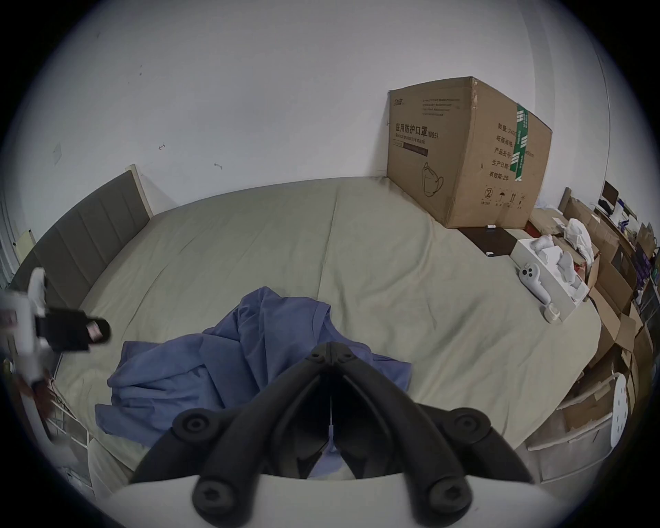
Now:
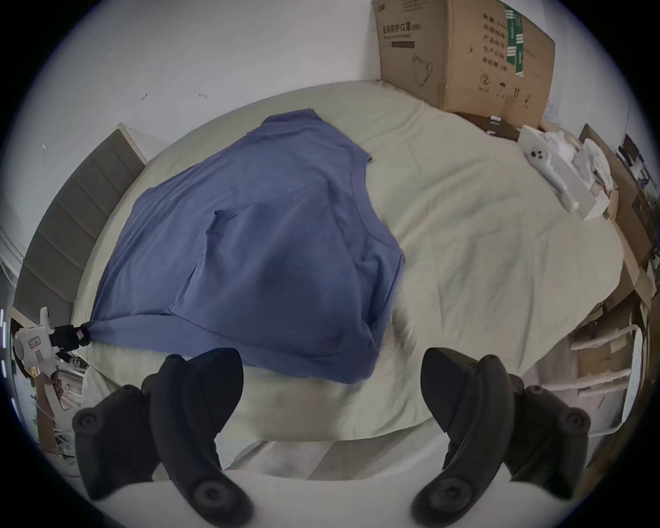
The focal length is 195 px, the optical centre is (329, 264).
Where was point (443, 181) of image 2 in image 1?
[452, 336]
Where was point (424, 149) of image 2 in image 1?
[437, 295]
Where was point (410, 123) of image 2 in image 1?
[423, 256]
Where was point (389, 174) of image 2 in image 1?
[411, 332]
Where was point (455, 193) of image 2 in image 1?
[460, 346]
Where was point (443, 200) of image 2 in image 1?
[452, 356]
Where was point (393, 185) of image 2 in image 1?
[415, 345]
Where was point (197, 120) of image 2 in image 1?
[208, 190]
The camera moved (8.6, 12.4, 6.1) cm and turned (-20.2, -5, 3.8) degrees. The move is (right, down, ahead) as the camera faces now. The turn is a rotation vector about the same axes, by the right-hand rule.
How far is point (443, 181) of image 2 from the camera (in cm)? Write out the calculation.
In image 1: (452, 336)
Lens distortion: too large to triangulate
Depth by eye ~ 22.5 cm
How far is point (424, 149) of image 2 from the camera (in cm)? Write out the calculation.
In image 1: (437, 295)
Lens distortion: too large to triangulate
Depth by eye ~ 27.4 cm
